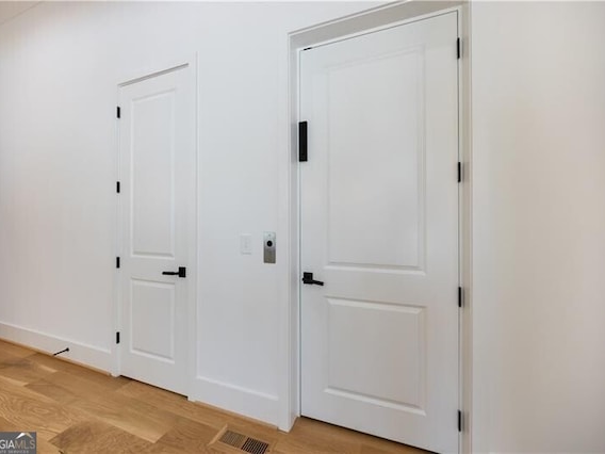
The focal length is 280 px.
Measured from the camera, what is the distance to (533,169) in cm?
118

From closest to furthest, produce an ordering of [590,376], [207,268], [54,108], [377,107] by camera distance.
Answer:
[590,376] → [377,107] → [207,268] → [54,108]

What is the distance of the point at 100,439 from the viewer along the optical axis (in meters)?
1.64

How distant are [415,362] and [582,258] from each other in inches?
35.4

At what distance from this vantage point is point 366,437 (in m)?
1.62

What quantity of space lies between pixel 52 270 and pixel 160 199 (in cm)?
151

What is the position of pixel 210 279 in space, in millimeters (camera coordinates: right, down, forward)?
(-625, 359, 1950)

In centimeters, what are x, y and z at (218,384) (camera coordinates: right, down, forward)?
(-56, 105, 191)

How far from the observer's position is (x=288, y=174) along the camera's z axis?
170 cm

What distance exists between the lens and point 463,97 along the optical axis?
1386mm

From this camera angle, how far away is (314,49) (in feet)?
5.71

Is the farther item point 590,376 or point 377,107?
point 377,107

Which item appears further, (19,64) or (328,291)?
(19,64)

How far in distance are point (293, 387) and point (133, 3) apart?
3.02m

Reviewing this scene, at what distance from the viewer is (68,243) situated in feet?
8.57

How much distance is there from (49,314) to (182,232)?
73.4 inches

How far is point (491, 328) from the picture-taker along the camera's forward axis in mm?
1238

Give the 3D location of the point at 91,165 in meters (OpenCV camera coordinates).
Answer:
(-1.81, -0.53, 2.49)

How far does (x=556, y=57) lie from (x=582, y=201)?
62 centimetres

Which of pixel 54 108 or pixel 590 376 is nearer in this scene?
pixel 590 376

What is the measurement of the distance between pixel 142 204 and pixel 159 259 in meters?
0.46

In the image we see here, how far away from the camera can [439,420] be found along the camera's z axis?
147 cm

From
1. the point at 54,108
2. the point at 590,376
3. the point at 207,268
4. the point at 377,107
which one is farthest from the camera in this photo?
the point at 54,108
